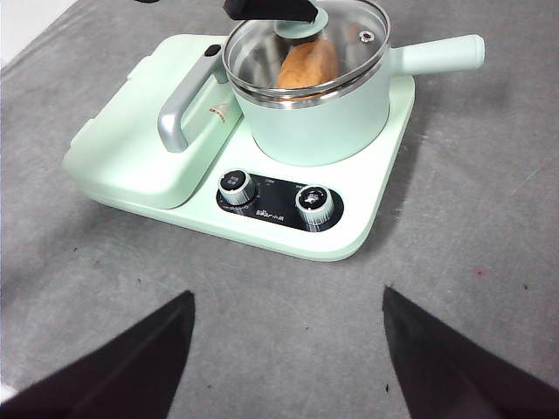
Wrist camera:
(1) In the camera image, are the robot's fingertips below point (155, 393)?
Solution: no
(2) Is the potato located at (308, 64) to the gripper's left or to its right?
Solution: right
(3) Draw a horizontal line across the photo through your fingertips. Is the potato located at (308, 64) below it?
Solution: no
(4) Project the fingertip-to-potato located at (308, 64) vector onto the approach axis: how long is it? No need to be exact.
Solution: 28 cm
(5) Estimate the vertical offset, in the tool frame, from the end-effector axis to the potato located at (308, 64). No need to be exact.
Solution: up by 6 cm
